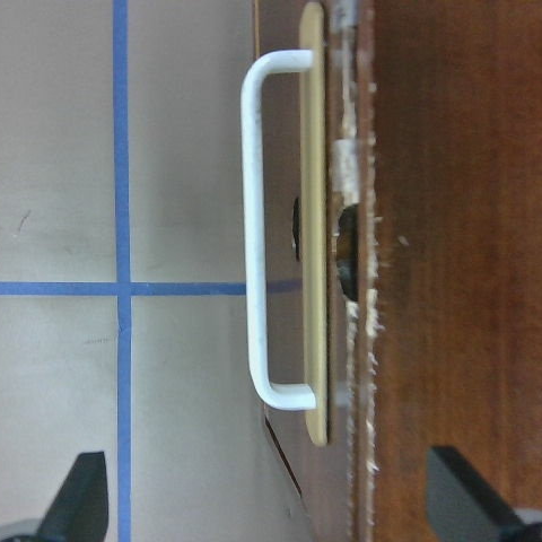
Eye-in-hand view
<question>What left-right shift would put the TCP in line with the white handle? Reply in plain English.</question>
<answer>Roughly 15 mm right for the white handle.</answer>
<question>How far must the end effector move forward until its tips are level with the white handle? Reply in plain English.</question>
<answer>91 mm more.</answer>
